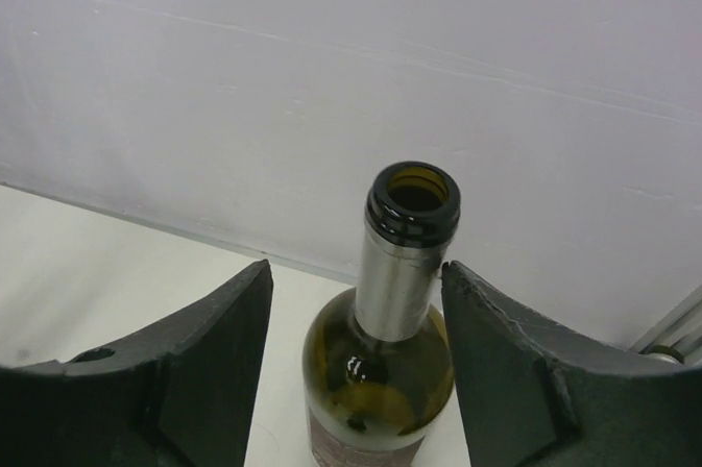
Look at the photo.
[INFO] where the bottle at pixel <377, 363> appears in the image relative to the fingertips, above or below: Below.
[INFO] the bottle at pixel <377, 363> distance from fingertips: 5.7 centimeters.
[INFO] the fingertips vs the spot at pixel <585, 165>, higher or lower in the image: Lower.
